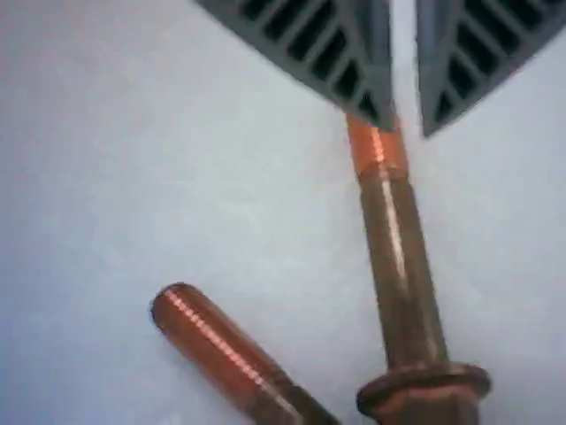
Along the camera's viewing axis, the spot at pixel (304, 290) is 19 centimeters out.
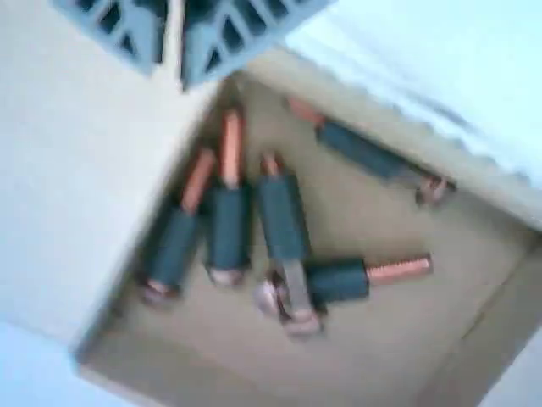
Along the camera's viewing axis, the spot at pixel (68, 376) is 30 centimeters out.
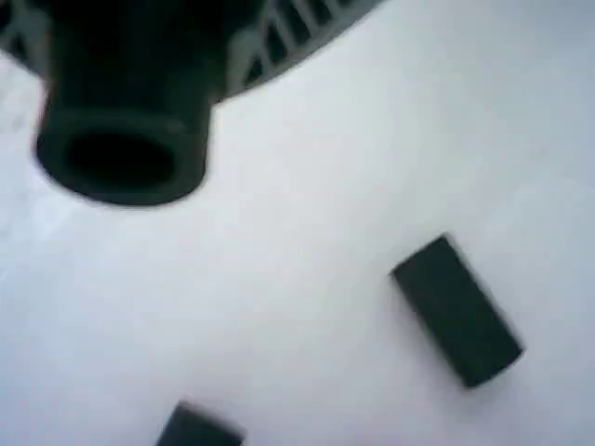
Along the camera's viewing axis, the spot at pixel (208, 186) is 26 centimeters out.
